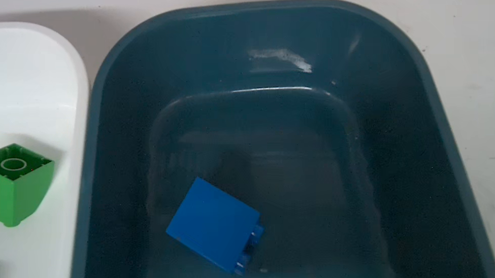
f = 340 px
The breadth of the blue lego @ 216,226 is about 41 millimetres.
